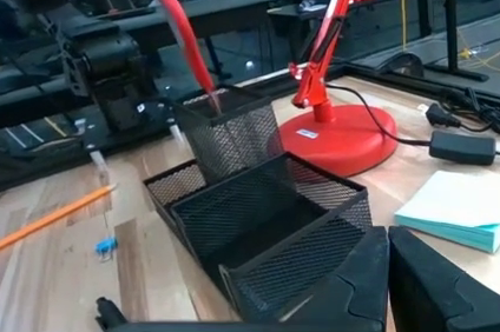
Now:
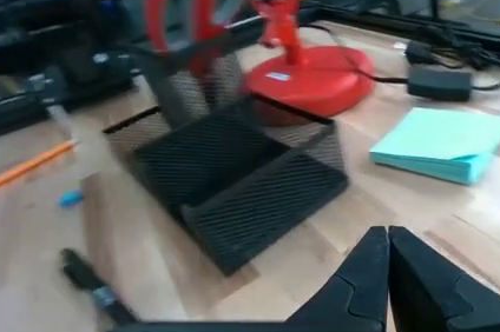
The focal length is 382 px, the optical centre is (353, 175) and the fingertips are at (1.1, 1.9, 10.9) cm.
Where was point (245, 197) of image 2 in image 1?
[282, 259]
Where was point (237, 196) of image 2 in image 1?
[274, 258]
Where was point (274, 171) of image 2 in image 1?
[309, 234]
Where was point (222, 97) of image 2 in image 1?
[255, 153]
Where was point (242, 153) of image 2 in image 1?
[274, 210]
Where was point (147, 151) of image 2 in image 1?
[185, 205]
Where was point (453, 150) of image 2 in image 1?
[477, 217]
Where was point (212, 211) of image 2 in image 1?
[250, 272]
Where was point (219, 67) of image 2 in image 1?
[257, 129]
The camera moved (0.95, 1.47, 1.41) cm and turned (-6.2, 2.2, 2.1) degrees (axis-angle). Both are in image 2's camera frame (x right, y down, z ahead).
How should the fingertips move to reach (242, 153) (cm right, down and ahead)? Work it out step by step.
In image 1: (274, 210)
Lens distortion: small
Corrected for the turn = (274, 210) rotated by (6.2, -2.2, -2.1) degrees = (260, 172)
Parallax in y = 172 − 153 = 19 px
Pixels from centre = 172 − 175 = -3 px
Depth = (focal length × move down − pixels from centre × move ahead) / parallax = (382 × 1.47 − (-3) × 1.41) / 19 = (561.54 − (-4.23)) / 19 = 565.77 / 19 = 29.8 cm
Right of the camera = (x − centre x) × depth / focal length = (242 − 353) × 29.8 / 382 = -8.7 cm
Down from the camera = (y − centre y) × depth / focal length = (153 − 175) × 29.8 / 382 = -1.7 cm
From the fingertips = (right, down, depth) − fingertips = (-8.7, -1.7, 29.8) − (1.1, 1.9, 10.9) = (-9.8, -3.6, 18.9) cm
Is that point where the fingertips would close? no
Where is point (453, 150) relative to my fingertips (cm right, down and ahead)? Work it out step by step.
In image 1: (477, 217)
Lens distortion: small
Corrected for the turn = (477, 217) rotated by (6.2, -2.2, -2.1) degrees = (461, 171)
Parallax in y = 171 − 150 = 21 px
Pixels from centre = 171 − 175 = -4 px
Depth = (focal length × move down − pixels from centre × move ahead) / parallax = (382 × 1.47 − (-4) × 1.41) / 21 = (561.54 − (-5.64)) / 21 = 567.18 / 21 = 27.0 cm
Right of the camera = (x − centre x) × depth / focal length = (453 − 353) × 27.0 / 382 = 7.1 cm
Down from the camera = (y − centre y) × depth / focal length = (150 − 175) × 27.0 / 382 = -1.8 cm
From the fingertips = (right, down, depth) − fingertips = (7.1, -1.8, 27.0) − (1.1, 1.9, 10.9) = (6.0, -3.7, 16.1) cm
Is that point where the fingertips would close? no
